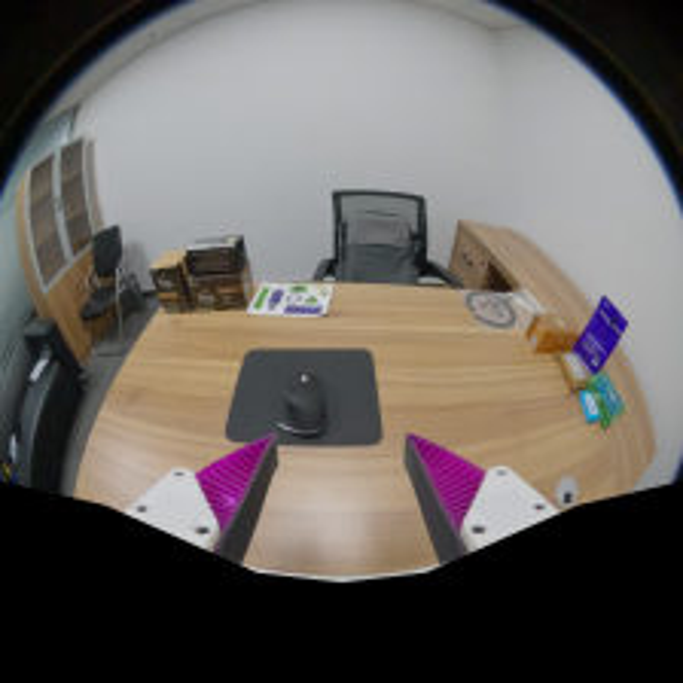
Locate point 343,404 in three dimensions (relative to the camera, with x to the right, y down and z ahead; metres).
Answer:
(0.002, 0.108, 0.445)

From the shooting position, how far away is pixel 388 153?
135.2 centimetres

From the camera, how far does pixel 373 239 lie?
3.311 feet

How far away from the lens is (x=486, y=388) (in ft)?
1.53

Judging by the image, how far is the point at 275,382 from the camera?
47.3 cm

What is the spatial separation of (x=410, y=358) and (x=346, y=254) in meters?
0.63

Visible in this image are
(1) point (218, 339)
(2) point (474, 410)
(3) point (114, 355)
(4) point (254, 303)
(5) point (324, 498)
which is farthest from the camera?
(3) point (114, 355)

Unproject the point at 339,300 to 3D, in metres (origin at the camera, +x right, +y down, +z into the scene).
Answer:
(-0.005, -0.101, 0.666)

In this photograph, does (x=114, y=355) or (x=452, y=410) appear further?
(x=114, y=355)

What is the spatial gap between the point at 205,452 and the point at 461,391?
0.47 meters

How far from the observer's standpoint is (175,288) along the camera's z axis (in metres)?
0.56

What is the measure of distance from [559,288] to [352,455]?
1045 millimetres

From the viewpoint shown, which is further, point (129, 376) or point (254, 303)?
point (254, 303)

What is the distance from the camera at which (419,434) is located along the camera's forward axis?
1.318ft

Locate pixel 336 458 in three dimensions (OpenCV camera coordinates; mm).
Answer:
(-7, 178, 374)

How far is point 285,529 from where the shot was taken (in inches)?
11.39

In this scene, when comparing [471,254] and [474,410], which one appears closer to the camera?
[474,410]

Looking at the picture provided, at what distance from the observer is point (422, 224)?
106.6 centimetres

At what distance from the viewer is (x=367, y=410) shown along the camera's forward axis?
43.6 centimetres

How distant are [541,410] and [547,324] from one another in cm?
21.5

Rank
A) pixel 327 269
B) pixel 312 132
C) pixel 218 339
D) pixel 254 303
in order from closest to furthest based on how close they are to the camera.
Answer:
pixel 218 339, pixel 254 303, pixel 327 269, pixel 312 132

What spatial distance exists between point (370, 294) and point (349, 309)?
0.09m

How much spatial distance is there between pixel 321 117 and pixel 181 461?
5.837ft
